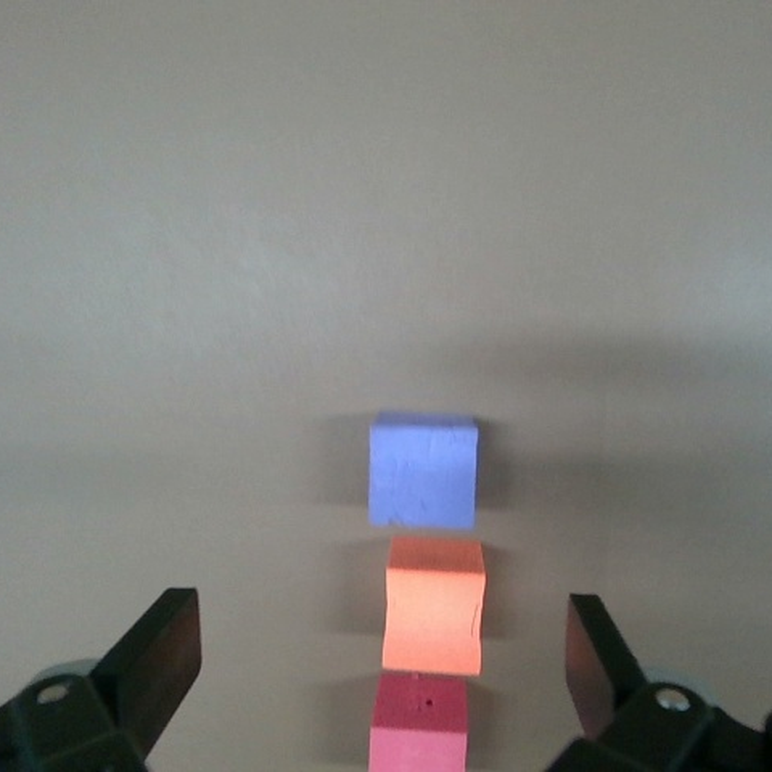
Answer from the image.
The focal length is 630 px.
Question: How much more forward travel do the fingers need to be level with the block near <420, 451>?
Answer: Approx. 19.6cm

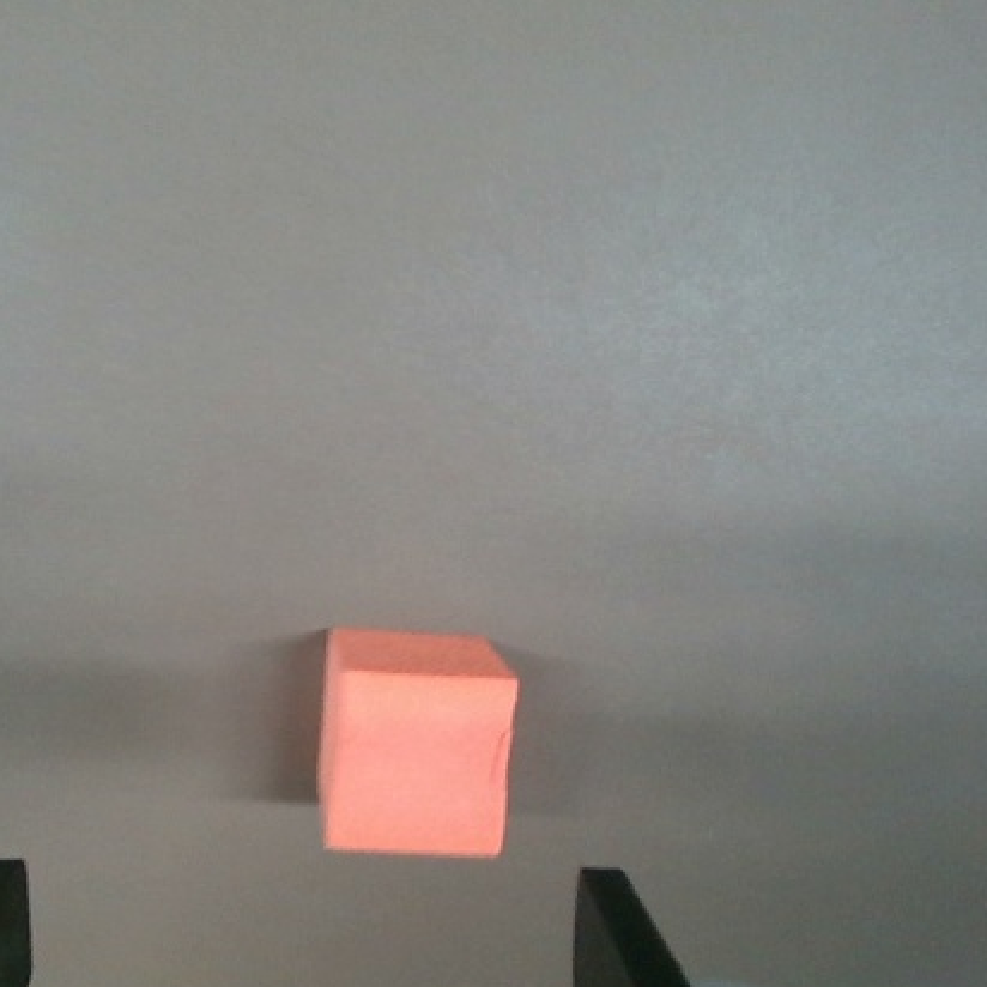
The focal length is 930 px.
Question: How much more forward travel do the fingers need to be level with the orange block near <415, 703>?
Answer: Approx. 13.7cm

